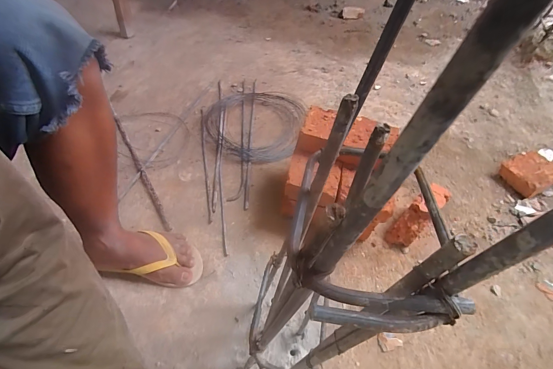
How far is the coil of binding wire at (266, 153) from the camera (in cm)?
88.0
